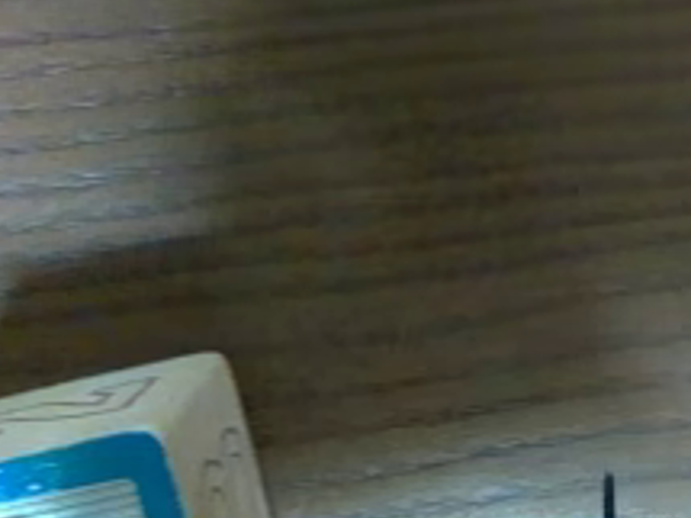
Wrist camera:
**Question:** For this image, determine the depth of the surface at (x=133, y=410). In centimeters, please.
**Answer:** It's 10 cm away.

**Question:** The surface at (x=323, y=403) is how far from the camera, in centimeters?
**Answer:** That's 12 cm.

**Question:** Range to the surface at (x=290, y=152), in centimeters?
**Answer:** Estimated at 12 cm.

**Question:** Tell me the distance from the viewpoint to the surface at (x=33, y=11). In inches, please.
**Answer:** The camera is 5 in from the surface at (x=33, y=11).

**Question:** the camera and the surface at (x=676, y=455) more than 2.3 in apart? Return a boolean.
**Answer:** True

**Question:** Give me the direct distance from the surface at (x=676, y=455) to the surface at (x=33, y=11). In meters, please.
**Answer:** My estimate is 0.08 m.

